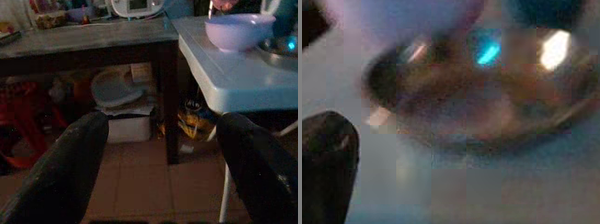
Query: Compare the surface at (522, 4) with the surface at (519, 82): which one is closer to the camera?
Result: The surface at (519, 82).
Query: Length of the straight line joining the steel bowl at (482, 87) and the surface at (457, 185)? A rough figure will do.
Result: Approximately 3 inches.
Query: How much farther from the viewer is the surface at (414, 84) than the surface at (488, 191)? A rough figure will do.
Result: Approximately 3 inches.
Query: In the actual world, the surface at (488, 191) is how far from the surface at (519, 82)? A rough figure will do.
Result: Approximately 4 inches.
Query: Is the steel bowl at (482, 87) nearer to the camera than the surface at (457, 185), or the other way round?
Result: The surface at (457, 185).
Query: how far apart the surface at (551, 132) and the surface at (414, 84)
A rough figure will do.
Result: Approximately 4 inches.
